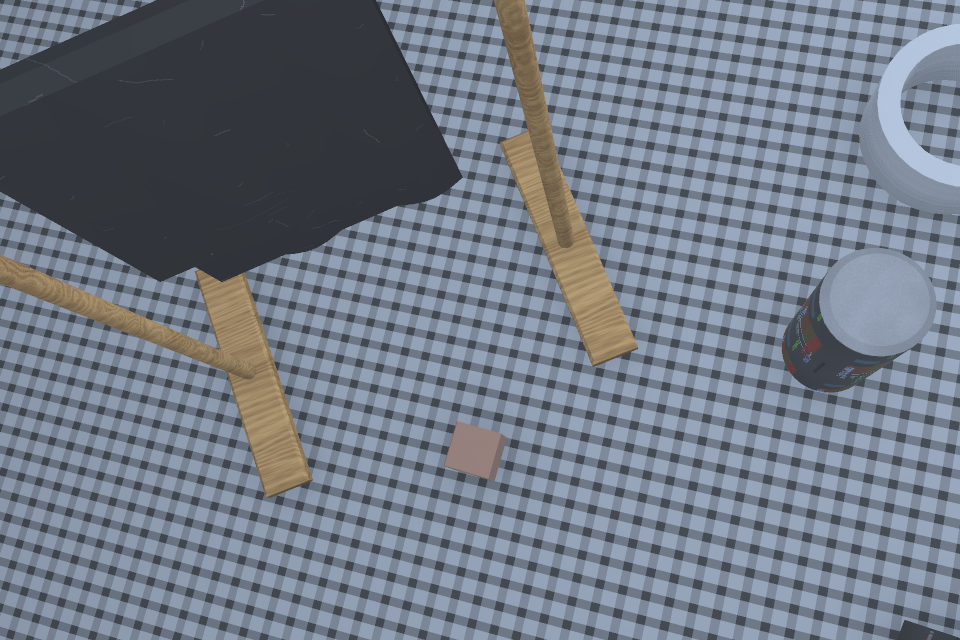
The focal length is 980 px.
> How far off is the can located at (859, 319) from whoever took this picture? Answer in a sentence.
By my estimate, the can located at (859, 319) is 18.2 inches from the camera.
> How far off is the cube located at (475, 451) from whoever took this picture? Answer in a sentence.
By my estimate, the cube located at (475, 451) is 22.9 inches from the camera.
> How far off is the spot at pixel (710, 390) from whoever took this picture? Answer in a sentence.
By my estimate, the spot at pixel (710, 390) is 23.5 inches from the camera.
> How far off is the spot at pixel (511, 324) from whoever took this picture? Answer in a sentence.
By my estimate, the spot at pixel (511, 324) is 24.6 inches from the camera.
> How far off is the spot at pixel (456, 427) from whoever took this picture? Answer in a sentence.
By my estimate, the spot at pixel (456, 427) is 23.1 inches from the camera.
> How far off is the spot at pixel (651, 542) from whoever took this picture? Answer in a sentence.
By my estimate, the spot at pixel (651, 542) is 23.0 inches from the camera.
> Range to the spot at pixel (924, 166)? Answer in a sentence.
The distance between the lens and the spot at pixel (924, 166) is 21.9 inches.
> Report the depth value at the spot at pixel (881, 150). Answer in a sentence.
The spot at pixel (881, 150) has a depth from the camera of 22.8 inches.
